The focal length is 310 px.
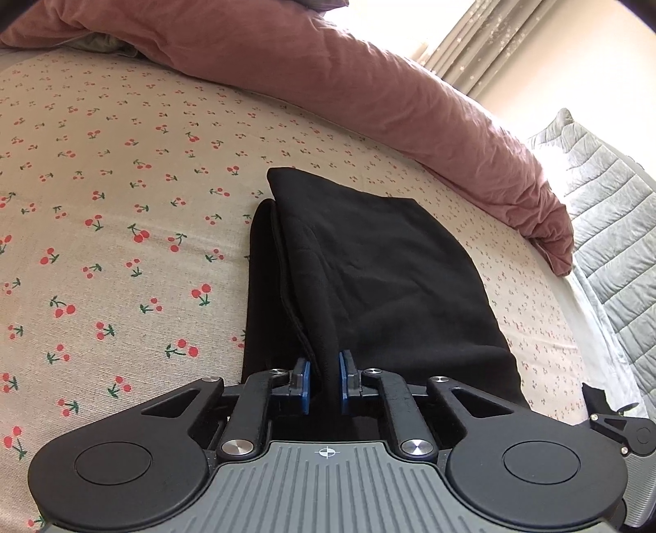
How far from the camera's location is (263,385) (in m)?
0.091

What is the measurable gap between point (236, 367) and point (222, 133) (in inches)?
10.66

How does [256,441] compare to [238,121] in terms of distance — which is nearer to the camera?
[256,441]

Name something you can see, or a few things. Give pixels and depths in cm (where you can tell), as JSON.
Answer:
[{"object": "cherry-print bed sheet", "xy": [122, 245], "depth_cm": 17.0}, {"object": "curtain", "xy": [471, 37]}]

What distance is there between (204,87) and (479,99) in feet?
8.347

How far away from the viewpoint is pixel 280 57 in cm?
35.6

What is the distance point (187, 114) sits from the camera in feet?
0.975

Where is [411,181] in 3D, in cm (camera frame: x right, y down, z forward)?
(14.8, -18.3, 51.2)

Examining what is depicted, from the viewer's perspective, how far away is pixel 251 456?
0.189 ft

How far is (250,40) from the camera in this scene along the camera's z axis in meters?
0.328

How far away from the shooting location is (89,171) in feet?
0.604

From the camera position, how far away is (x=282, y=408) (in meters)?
0.095

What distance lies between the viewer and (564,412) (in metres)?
0.330

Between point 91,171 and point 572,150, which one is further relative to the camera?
point 572,150

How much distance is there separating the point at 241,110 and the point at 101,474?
0.436 meters

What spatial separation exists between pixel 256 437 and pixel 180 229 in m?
0.185

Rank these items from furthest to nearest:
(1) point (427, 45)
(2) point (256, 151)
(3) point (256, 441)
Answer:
(1) point (427, 45)
(2) point (256, 151)
(3) point (256, 441)

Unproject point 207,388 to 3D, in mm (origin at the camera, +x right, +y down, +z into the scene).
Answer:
(-37, 32, 84)
